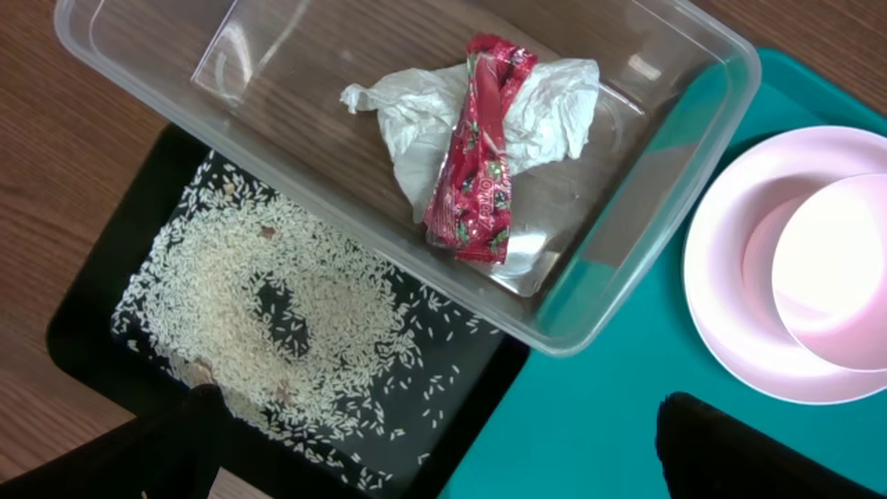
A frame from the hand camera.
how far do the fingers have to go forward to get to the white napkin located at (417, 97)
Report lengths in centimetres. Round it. 20 centimetres along the approach axis.
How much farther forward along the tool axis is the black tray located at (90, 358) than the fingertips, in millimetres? That'd be 170 millimetres.
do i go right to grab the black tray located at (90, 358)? no
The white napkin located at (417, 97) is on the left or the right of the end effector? Left.
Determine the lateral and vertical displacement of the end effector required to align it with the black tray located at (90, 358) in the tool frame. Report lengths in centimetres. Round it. The alignment correction needed for the black tray located at (90, 358) in the gripper's own frame is 24 centimetres to the left and 13 centimetres down.
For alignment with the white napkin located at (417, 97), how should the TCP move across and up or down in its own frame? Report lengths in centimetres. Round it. It's 2 centimetres to the left and 4 centimetres up in the gripper's frame.
